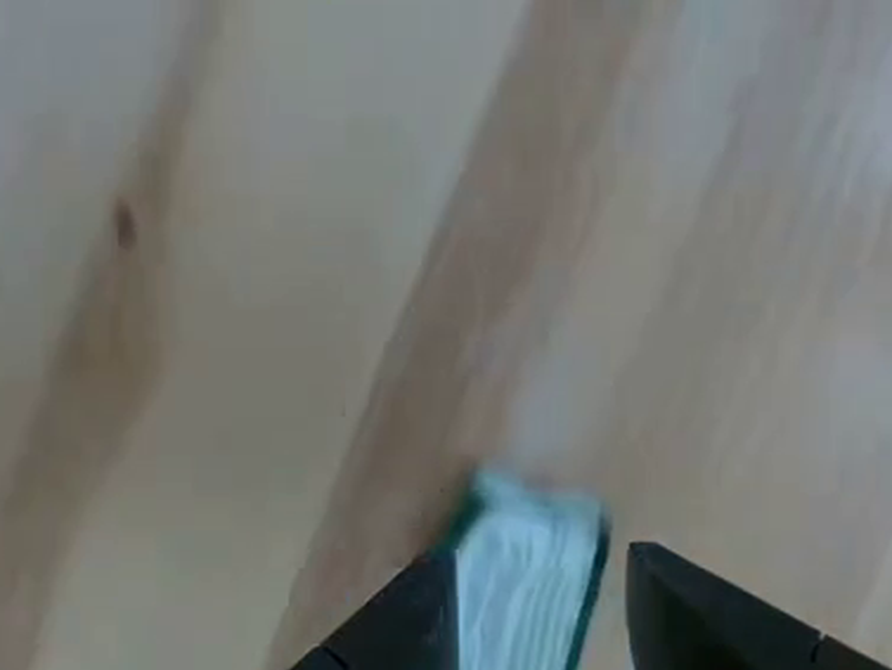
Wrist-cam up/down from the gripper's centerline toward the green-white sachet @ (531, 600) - Down.
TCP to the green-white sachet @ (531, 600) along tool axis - 46 millimeters.
